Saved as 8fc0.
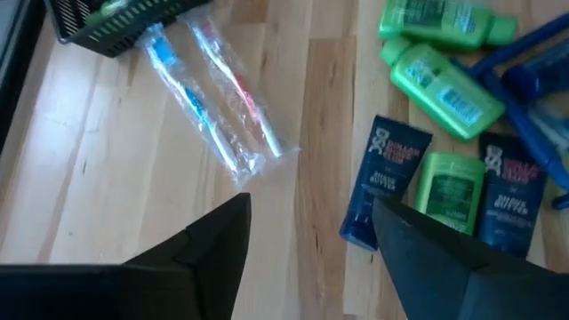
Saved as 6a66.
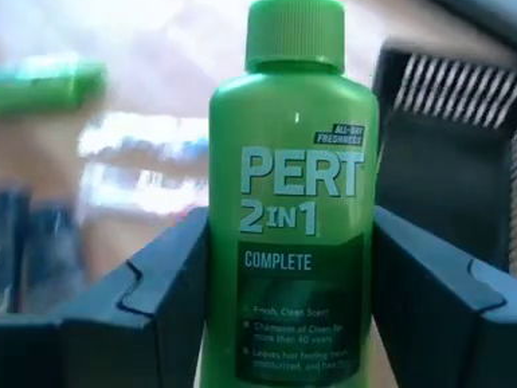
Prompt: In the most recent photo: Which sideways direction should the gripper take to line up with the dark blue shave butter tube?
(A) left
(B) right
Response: A

